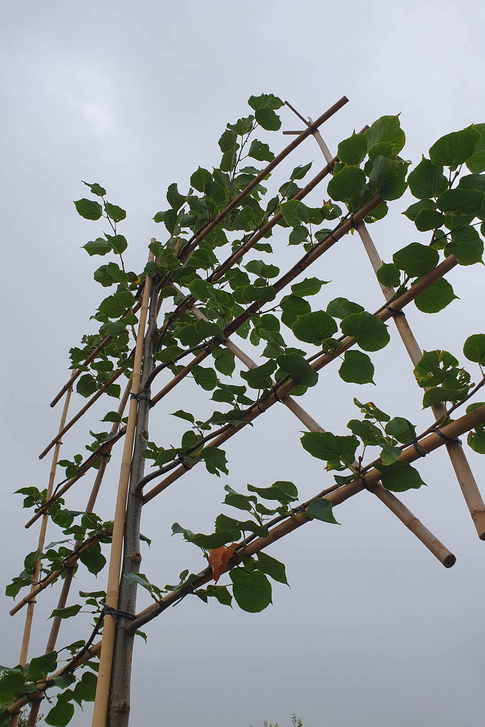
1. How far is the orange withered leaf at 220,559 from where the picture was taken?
Estimated at 96.4 centimeters.
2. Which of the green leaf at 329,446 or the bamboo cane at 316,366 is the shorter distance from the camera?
The green leaf.
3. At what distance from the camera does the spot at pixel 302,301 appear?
Roughly 121.5 centimeters from the viewpoint.
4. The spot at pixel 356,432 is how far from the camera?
Approximately 90.5 centimeters.
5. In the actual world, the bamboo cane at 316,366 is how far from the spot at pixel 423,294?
Around 22.5 centimeters.
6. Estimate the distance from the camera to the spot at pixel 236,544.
99.1 centimeters.
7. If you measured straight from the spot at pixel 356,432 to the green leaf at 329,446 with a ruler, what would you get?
I'd say 5.0 centimeters.
